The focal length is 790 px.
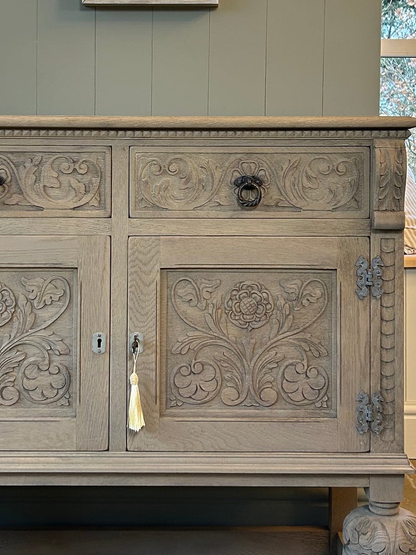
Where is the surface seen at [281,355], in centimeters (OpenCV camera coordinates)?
(14, 15, 158)

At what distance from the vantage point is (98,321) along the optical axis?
1553 millimetres

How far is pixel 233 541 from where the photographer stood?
2127mm

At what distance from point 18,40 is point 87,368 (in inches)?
36.3

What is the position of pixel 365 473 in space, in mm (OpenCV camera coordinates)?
(303, 370, 1569)

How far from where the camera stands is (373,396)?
5.14 ft

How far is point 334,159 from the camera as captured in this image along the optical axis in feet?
4.99

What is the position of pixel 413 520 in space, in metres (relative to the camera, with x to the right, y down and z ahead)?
(0.40, 0.46, 1.59)

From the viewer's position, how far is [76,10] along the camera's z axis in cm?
197

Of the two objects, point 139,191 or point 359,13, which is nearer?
point 139,191

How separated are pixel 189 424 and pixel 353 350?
35 cm

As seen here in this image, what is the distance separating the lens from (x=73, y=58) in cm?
198

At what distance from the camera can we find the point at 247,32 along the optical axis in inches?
78.1

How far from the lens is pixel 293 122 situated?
1.49 metres

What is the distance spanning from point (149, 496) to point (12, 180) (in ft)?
3.40

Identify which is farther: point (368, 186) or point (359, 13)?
point (359, 13)

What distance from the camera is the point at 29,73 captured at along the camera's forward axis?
6.52 ft

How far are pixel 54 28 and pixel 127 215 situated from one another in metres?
0.73

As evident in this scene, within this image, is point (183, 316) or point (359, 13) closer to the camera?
point (183, 316)

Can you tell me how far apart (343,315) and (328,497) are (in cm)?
81

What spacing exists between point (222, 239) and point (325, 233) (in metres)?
0.20
